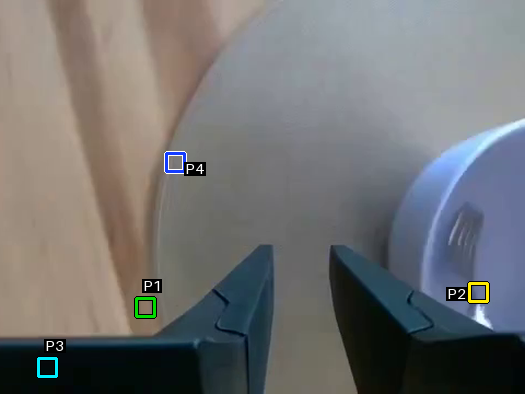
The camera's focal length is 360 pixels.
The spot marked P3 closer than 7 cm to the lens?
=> yep
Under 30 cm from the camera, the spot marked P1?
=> yep
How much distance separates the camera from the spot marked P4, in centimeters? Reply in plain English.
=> The spot marked P4 appears at a camera distance of 20 cm.
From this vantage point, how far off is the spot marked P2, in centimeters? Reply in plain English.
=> The distance from the camera to the spot marked P2 is 24 cm.
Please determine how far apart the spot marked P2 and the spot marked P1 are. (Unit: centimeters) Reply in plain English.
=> From the spot marked P2 to the spot marked P1 it is 22 cm.
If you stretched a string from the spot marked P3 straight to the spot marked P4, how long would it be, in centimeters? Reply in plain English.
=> The actual distance between the spot marked P3 and the spot marked P4 is close to 17 cm.
